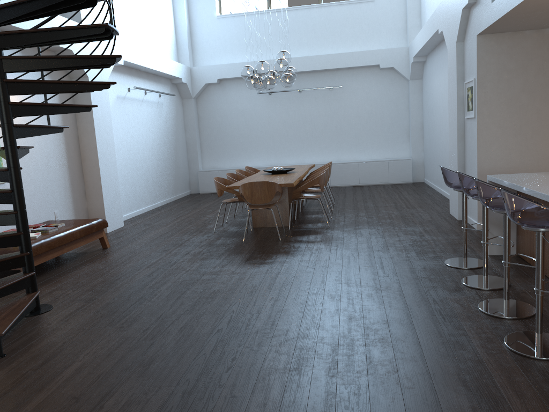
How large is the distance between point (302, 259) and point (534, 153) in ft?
11.0

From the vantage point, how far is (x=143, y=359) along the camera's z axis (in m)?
3.20

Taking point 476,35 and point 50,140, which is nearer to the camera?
point 476,35

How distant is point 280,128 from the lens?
12729 mm

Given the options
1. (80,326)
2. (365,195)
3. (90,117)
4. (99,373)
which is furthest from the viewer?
(365,195)

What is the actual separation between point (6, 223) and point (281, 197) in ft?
13.4

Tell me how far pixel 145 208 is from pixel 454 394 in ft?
27.9

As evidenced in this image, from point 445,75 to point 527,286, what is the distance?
5.92 metres

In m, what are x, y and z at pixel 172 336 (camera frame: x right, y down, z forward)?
(-0.76, 0.97, 3.54)

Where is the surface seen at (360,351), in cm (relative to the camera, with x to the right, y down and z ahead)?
(56, 95, 310)

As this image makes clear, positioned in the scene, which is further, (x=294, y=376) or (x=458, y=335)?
(x=458, y=335)

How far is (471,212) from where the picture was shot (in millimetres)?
6654

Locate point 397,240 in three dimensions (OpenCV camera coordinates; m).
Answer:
(1.57, 0.44, 6.08)

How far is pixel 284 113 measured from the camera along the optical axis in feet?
41.5

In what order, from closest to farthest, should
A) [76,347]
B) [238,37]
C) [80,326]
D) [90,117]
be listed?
[76,347]
[80,326]
[90,117]
[238,37]

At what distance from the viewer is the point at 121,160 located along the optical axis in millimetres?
9209

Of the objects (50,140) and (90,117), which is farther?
(90,117)

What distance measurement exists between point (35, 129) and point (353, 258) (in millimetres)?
3509

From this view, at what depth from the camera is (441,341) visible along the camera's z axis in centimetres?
315

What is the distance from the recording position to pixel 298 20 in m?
12.2

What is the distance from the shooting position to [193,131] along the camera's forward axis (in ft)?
42.0

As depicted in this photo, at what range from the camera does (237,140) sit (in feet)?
42.5

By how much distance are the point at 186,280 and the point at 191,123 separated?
334 inches
